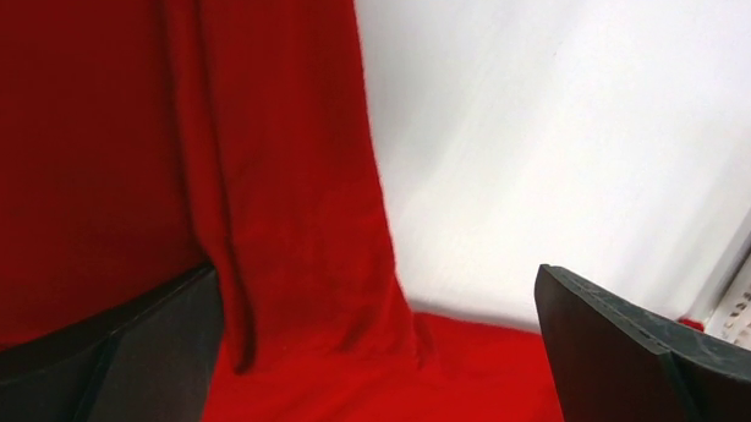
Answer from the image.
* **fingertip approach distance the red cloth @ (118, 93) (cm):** 0.8
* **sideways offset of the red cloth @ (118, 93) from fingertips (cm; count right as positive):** -5.4
